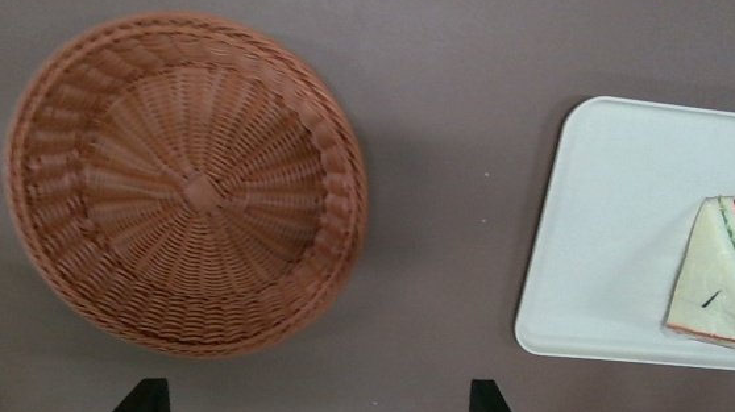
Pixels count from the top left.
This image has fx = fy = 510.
Please say distance from gripper finger tip until the sandwich located at (729, 277).
Answer: 17.6 inches.
Estimate the left/right move needed to align the gripper with the cream tray located at (609, 204).
Answer: 9.9 inches right.
Give me the depth of the cream tray located at (609, 204).
Answer: 19.2 inches.
Is the reddish-brown round basket located at (187, 184) less than 20 inches from where the fingers end?
Answer: Yes.
by how far is the cream tray located at (609, 204) above or below the gripper axis in the wrist cam image
Answer: 0.6 inches up.
